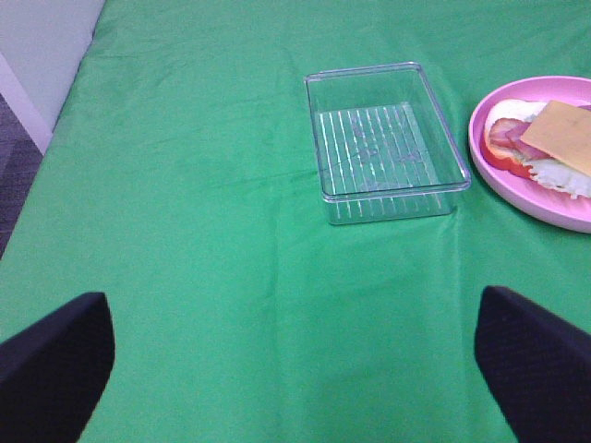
**What advance is still needed to bring the fingertips level with the cheese at column 559, row 131, in millimetres? Just the number.**
330

**What advance is still needed to bring the fingertips level with the sandwich, in millimetres? Just the number.**
326

**What advance is still needed to bring the fingertips level with the plate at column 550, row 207, in millimetres? Just the number.**
295

**Lateral shift needed to align the end effector with the plate, in millimetres? Just the number. Count left as positive.**
-244

**Which way to the sandwich from the tool tip, left or right?**
right

**What lateral offset do the fingertips have to make up to be aligned with the cheese at column 559, row 131, in millimetres? Just the number. Count left as positive.**
-259

